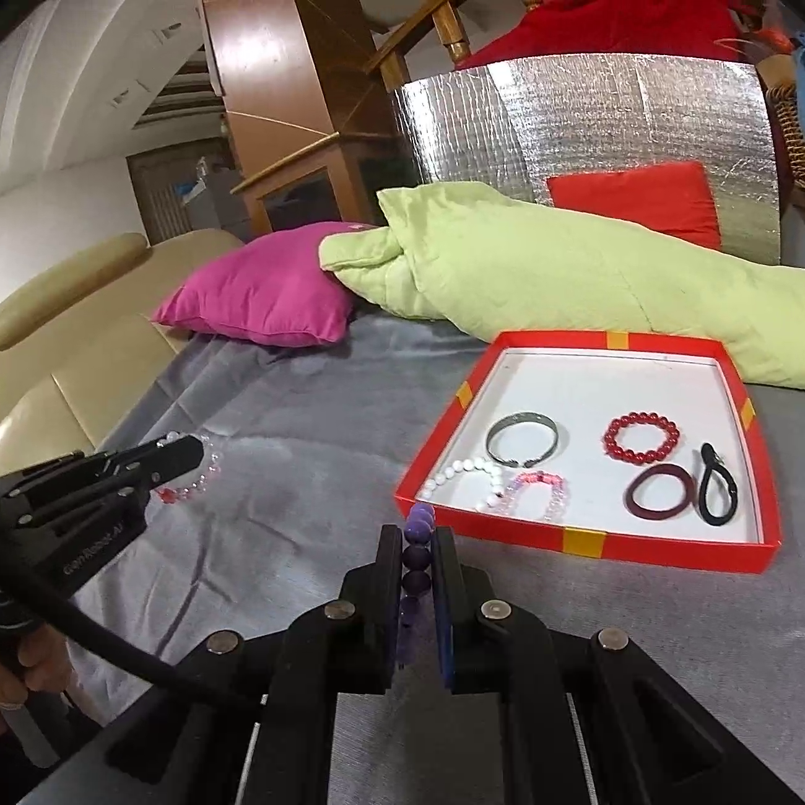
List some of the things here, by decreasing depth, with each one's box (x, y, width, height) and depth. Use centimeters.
- red cushion: [547, 161, 174, 89], 57.4 cm
- magenta pillow: [152, 222, 218, 125], 57.3 cm
- red and white box: [395, 331, 386, 242], 35.4 cm
- white bead bracelet: [418, 456, 87, 56], 30.0 cm
- red bead bracelet: [603, 412, 77, 53], 26.5 cm
- black hair tie: [697, 443, 41, 83], 20.5 cm

